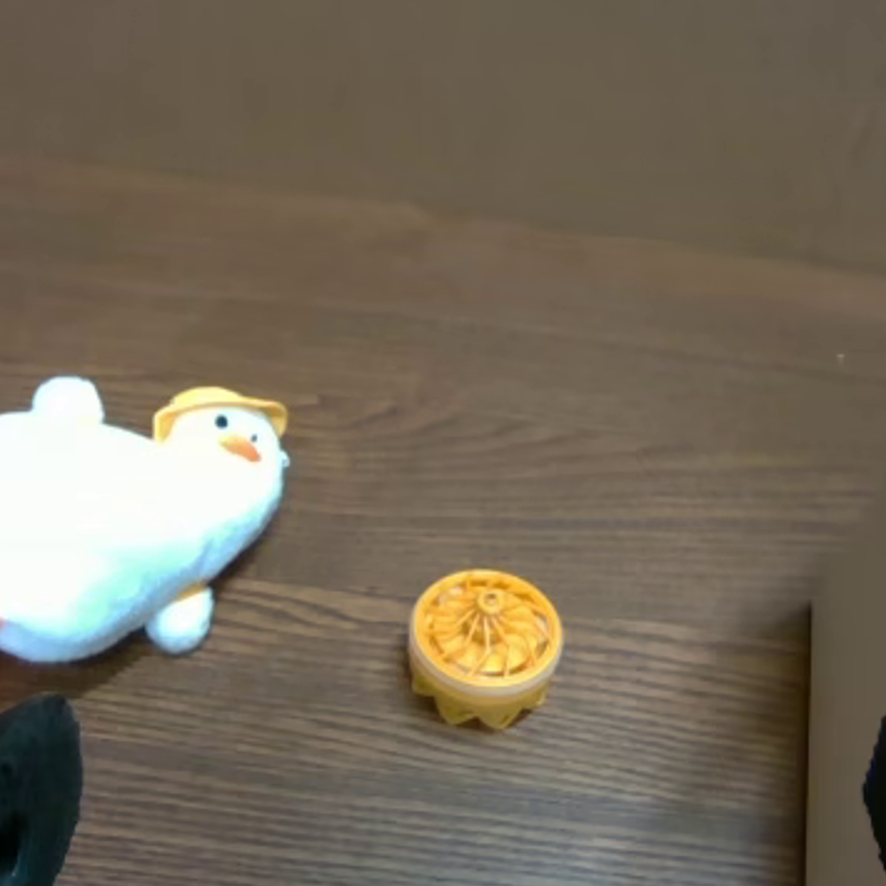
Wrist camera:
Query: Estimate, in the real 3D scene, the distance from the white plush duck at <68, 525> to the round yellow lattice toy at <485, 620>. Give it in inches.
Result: 5.2 inches
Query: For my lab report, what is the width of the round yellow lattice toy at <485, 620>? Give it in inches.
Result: 1.9 inches
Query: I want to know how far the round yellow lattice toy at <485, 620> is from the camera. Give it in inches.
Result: 10.8 inches
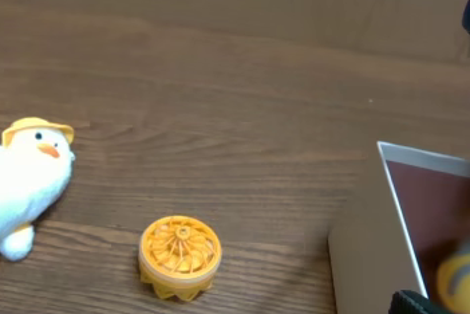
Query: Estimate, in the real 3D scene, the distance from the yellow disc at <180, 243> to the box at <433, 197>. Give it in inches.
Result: 6.6 inches
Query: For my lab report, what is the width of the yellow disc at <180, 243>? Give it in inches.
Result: 2.0 inches
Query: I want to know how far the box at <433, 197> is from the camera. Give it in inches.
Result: 11.1 inches
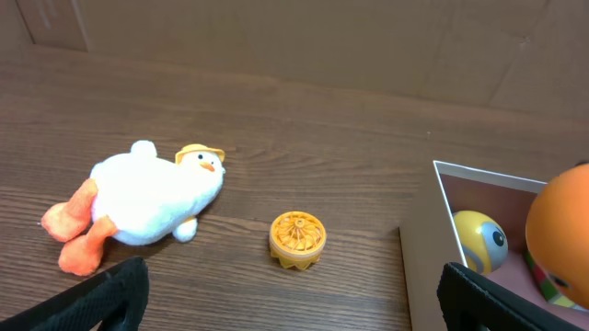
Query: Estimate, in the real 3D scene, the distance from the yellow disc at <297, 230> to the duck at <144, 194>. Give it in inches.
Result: 5.3 inches
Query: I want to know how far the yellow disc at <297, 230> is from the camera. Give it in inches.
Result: 10.8 inches
